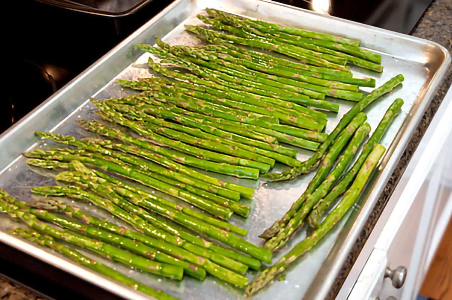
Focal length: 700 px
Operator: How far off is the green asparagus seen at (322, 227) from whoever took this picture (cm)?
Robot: 57.9 cm
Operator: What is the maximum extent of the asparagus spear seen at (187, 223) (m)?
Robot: 0.187 m
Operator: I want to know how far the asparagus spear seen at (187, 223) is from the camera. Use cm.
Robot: 59.1 cm
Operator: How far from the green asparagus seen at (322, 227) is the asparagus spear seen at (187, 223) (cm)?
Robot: 11.3 cm
